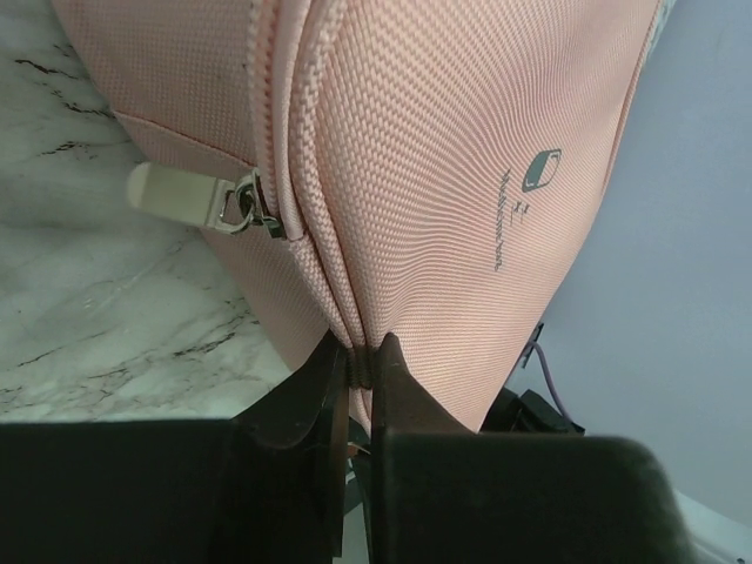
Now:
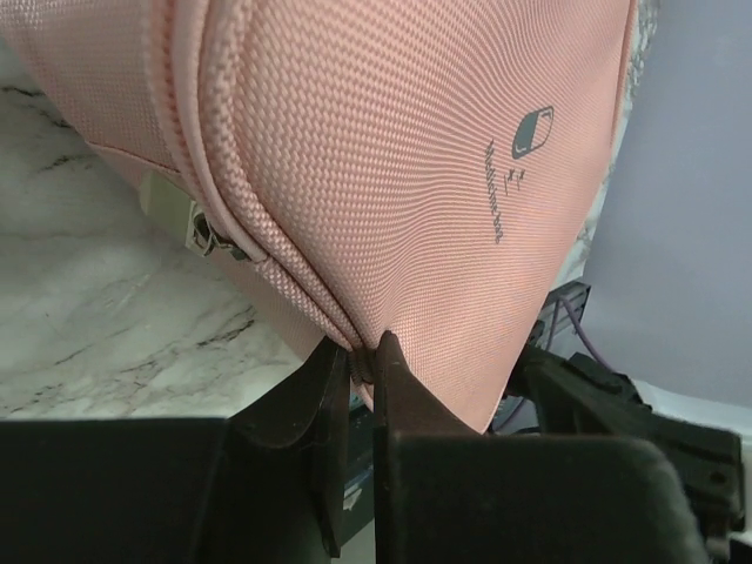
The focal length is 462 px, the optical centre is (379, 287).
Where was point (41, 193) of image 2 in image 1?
[38, 179]
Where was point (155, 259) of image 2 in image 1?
[146, 261]
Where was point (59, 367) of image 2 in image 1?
[22, 369]
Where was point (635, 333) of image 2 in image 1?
[578, 374]
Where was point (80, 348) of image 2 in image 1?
[49, 350]
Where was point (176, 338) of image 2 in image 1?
[153, 346]
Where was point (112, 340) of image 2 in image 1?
[85, 343]
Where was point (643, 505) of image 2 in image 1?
on the gripper
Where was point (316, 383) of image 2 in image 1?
on the gripper
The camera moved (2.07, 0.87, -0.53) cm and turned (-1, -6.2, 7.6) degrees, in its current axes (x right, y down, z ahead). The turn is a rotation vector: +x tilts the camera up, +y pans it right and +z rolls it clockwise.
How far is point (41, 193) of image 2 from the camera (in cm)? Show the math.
Match in image 1: (38, 179)
Lens distortion: small
With the camera's turn undone = (38, 179) rotated by (1, 6.2, -7.6) degrees = (98, 218)
Parallax in x = 98 - 41 = 57 px
Pixels from centre = 98 - 379 = -281 px
Depth = (focal length · move right - pixels from centre · move ahead) / parallax = (462 · 2.07 - (-281) · (-0.53)) / 57 = (956.34 - 148.93) / 57 = 807.41 / 57 = 14.2 cm
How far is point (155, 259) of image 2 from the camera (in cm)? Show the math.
Match in image 1: (146, 261)
Lens distortion: small
With the camera's turn undone = (146, 261) rotated by (1, 6.2, -7.6) degrees = (204, 281)
Parallax in x = 204 - 155 = 49 px
Pixels from centre = 204 - 379 = -175 px
Depth = (focal length · move right - pixels from centre · move ahead) / parallax = (462 · 2.07 - (-175) · (-0.53)) / 49 = (956.34 - 92.75) / 49 = 863.59 / 49 = 17.6 cm
